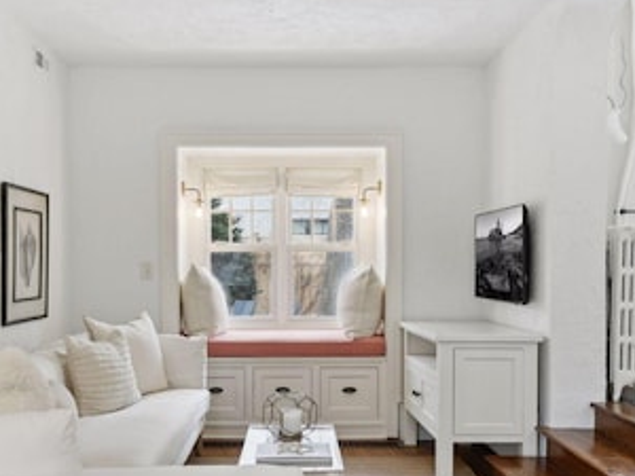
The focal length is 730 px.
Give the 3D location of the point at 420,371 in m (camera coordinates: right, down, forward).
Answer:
(0.62, 0.82, 4.49)

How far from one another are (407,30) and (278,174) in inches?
71.9

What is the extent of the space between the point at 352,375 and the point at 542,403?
4.59 ft

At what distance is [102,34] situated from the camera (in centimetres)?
427

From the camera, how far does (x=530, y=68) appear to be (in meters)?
4.24

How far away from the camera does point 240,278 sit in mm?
5741

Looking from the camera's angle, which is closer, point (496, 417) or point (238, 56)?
point (496, 417)

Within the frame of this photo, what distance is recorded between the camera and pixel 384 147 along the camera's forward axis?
5.11 meters

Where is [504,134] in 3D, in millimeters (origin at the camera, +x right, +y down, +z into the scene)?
(1174, -651, 4753)

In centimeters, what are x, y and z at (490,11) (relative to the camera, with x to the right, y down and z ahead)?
(92, -122, 407)

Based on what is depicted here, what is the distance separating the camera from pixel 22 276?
4.01m

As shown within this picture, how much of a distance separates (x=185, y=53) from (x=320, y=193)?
5.43 feet

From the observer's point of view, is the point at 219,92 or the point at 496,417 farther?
the point at 219,92

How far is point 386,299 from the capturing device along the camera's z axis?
16.8 ft

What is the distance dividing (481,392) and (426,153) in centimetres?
184

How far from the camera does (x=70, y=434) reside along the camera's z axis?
6.18 feet

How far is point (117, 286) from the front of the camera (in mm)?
4971

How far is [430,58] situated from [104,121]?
7.34 ft

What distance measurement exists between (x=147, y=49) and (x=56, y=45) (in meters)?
0.56

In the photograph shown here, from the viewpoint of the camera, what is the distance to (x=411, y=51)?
4755 millimetres

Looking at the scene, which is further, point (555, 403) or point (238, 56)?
point (238, 56)
